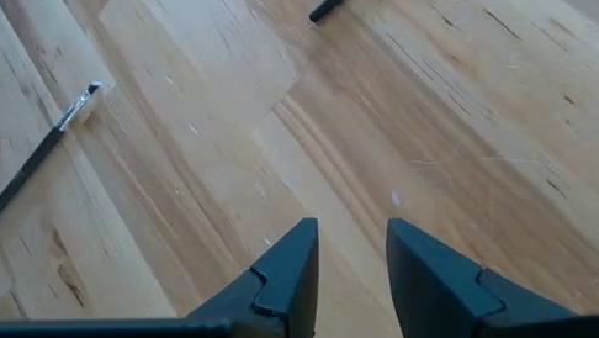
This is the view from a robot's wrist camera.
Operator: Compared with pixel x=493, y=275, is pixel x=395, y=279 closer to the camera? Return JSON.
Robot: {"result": false}
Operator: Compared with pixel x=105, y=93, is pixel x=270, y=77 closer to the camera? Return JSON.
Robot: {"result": true}
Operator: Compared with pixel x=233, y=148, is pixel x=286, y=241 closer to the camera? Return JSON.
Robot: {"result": true}
